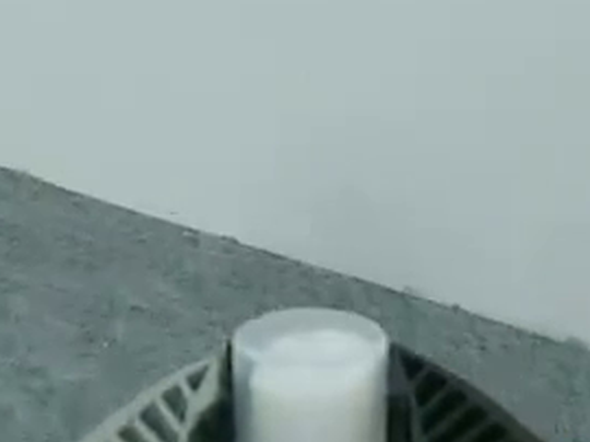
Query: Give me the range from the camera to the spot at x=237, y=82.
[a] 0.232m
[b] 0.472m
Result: [b]
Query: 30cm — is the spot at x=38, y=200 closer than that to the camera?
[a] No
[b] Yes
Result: [a]
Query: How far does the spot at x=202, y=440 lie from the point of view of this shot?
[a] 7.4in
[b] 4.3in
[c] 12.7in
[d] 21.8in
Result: [b]
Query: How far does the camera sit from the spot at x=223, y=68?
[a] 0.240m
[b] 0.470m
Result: [b]
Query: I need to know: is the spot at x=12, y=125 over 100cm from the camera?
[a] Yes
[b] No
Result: [b]
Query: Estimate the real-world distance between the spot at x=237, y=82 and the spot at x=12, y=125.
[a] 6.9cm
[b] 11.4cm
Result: [b]
